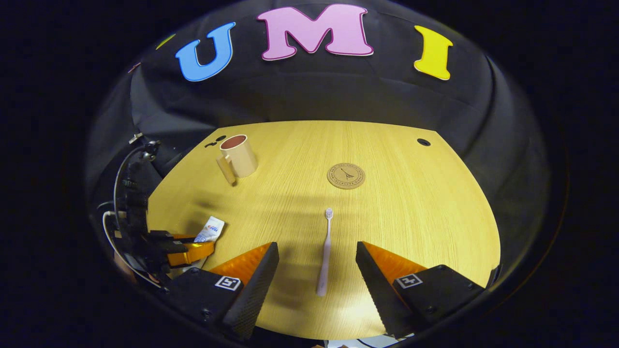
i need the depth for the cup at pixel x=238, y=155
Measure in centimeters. 33.9 cm
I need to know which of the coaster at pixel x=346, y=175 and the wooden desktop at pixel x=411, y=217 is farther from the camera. The coaster
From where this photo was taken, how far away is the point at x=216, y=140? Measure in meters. 0.596 m
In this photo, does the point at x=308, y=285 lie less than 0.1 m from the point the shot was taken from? No
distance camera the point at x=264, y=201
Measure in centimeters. 32.1 cm
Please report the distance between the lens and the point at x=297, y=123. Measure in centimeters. 62.3 cm
